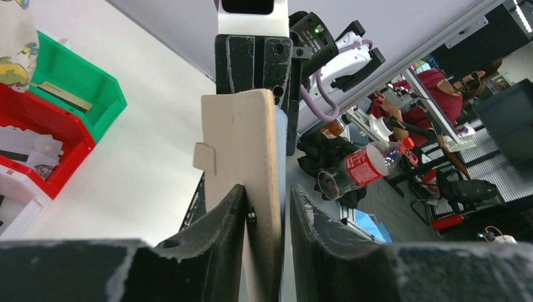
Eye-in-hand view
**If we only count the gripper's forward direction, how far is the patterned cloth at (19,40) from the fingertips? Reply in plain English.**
Looks like 8.7 inches.

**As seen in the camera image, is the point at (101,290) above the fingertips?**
No.

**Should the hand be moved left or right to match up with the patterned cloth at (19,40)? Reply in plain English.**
Left, as far as I can tell.

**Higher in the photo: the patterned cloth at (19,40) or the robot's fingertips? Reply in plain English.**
The patterned cloth at (19,40) is higher in the photo.

